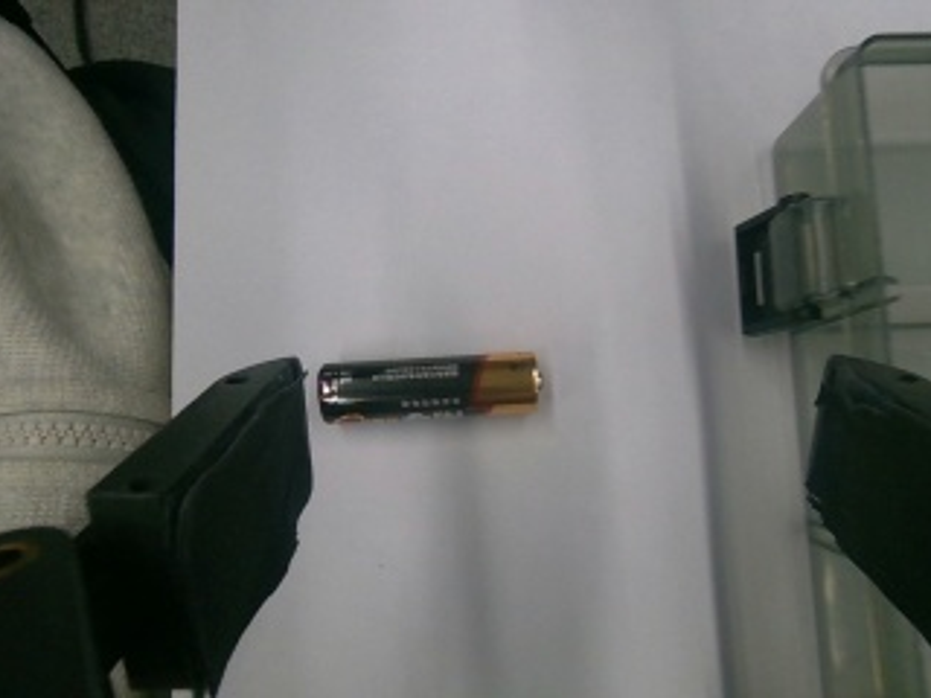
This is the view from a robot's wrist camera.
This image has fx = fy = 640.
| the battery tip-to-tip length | 5.0 cm |
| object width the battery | 1.2 cm |
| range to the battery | 14.1 cm |
